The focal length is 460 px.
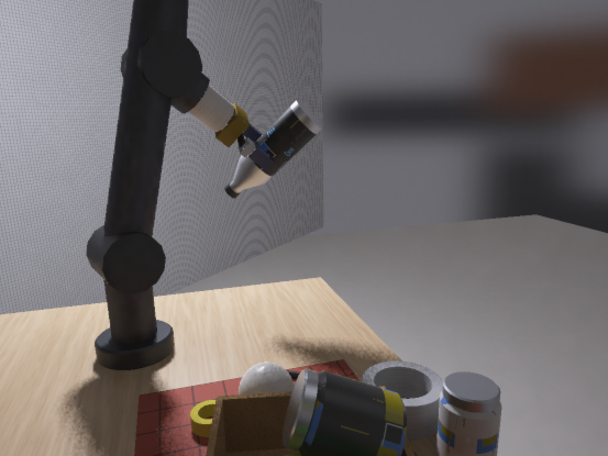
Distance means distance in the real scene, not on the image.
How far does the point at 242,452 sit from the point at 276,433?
0.154 feet

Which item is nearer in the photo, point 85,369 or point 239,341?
point 85,369

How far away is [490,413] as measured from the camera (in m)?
0.491

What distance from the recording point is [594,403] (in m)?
2.131

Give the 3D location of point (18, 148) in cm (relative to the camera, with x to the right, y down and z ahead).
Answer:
(-155.4, -42.8, 251.4)

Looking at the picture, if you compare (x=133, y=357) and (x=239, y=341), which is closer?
(x=133, y=357)

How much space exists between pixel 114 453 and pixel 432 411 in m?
0.392

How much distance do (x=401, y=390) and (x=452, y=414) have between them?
15.7 centimetres

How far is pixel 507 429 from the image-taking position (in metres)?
1.970

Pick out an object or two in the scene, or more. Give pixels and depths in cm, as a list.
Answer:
- jar [345, 423]: 41.2 cm
- bottle [277, 146]: 84.6 cm

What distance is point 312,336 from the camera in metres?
0.844

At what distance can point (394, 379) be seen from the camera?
64.9cm

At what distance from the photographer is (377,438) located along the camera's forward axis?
0.413 m

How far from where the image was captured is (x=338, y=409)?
41.6 centimetres

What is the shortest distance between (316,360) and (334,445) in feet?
1.149

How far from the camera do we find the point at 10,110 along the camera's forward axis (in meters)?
2.461

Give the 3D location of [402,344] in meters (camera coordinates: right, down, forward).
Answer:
(0.585, 0.691, 2.718)

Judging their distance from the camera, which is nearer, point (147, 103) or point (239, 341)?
point (147, 103)
